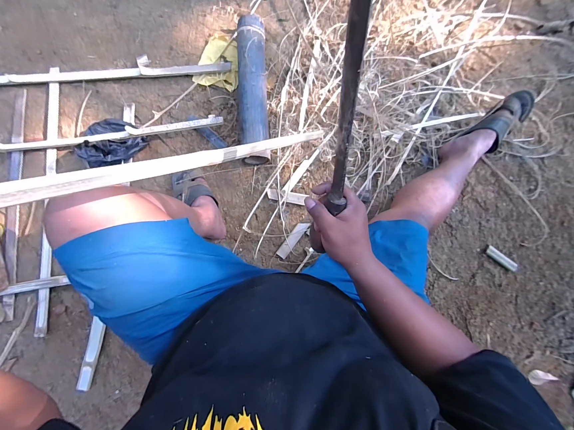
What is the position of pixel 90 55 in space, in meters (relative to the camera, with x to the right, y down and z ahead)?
(-0.720, -0.586, 0.924)

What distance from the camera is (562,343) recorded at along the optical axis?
0.847 m

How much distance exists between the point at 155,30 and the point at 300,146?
0.696 m

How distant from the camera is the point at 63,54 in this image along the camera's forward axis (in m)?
0.921

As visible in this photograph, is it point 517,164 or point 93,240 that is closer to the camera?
point 93,240

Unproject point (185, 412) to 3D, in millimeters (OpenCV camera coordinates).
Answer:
(-80, 155, 198)

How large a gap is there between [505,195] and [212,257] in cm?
97.7

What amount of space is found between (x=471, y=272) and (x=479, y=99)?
1.982 feet

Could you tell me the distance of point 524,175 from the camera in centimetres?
86.9

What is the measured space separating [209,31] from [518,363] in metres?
1.554

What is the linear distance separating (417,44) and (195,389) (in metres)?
1.157

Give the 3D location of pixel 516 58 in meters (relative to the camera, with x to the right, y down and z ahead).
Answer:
(0.853, -0.583, 0.936)

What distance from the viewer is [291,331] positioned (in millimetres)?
278

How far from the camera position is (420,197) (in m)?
0.671

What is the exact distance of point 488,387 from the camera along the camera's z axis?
0.876 ft

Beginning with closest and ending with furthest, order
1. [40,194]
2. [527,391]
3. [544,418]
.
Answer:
[40,194] → [544,418] → [527,391]

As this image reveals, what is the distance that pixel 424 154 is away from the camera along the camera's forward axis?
84.9 cm

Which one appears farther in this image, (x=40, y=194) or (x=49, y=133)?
(x=49, y=133)

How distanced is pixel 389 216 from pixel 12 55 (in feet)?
4.609

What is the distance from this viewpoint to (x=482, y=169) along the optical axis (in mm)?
863

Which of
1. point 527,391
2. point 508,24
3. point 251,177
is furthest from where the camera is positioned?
point 508,24

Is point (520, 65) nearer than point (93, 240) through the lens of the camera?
No

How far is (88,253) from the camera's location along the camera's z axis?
347mm
